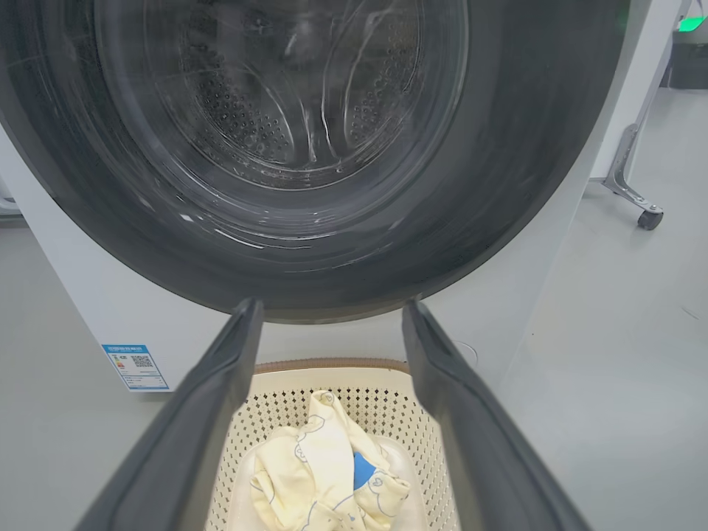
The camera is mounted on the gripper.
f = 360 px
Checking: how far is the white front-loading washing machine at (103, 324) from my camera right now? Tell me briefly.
The white front-loading washing machine at (103, 324) sits about 17.5 inches away.

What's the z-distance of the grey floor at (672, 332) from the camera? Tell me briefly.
The depth is 27.1 inches.

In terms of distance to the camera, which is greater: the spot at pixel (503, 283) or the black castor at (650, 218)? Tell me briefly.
The black castor at (650, 218) is more distant.

